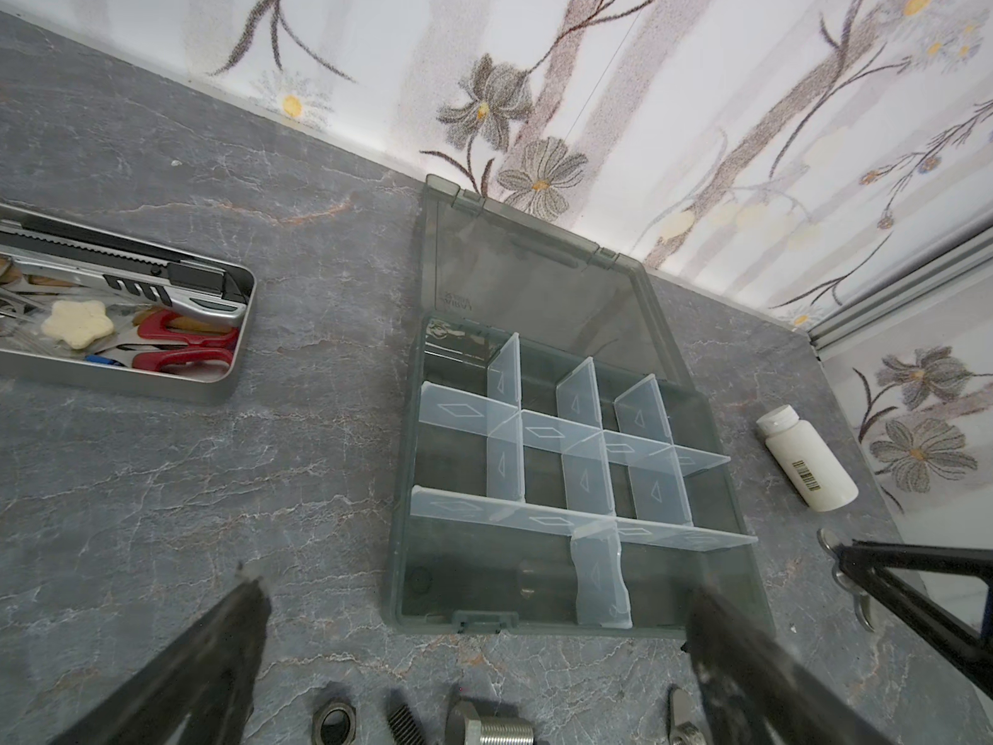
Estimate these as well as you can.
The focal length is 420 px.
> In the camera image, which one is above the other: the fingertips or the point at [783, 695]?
the fingertips
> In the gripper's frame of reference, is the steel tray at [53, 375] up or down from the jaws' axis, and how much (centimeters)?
2.3 centimeters down
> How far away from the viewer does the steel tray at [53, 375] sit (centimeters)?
~23.3 centimeters
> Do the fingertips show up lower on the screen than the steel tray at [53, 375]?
yes
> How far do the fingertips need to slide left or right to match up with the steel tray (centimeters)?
23.2 centimeters to the left
